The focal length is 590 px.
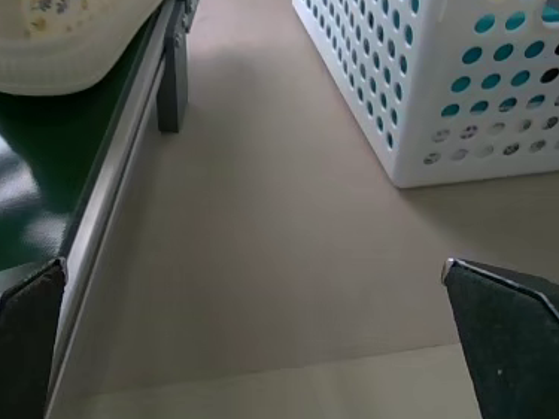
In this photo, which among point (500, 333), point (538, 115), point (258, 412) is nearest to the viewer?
point (500, 333)

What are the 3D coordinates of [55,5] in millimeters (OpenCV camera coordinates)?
(-89, -82, 232)

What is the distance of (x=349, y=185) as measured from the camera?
316 mm

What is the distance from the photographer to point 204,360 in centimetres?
22.6

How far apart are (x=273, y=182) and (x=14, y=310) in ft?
0.800

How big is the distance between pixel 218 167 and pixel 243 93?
0.081 meters

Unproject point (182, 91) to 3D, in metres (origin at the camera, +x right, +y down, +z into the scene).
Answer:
(-0.057, -0.069, 0.347)

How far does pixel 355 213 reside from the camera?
29.9cm

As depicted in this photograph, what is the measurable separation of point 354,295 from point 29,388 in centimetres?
19.4

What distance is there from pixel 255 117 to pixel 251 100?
0.79 inches

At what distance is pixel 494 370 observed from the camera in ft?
0.298

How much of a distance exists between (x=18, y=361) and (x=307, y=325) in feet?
0.585

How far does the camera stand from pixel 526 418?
81mm

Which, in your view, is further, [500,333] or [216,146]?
[216,146]

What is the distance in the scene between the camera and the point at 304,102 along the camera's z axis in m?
0.381

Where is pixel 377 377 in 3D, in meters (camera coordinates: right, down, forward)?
(0.037, 0.064, 0.226)

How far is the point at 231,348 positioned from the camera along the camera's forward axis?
9.13 inches

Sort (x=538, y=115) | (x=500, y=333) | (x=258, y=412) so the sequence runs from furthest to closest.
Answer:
(x=538, y=115) → (x=258, y=412) → (x=500, y=333)

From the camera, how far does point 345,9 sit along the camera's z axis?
35.8 cm

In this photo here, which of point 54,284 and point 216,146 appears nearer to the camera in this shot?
point 54,284

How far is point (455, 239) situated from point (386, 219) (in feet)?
0.108

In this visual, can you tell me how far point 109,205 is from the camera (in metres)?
0.201

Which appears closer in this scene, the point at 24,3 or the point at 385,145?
the point at 24,3
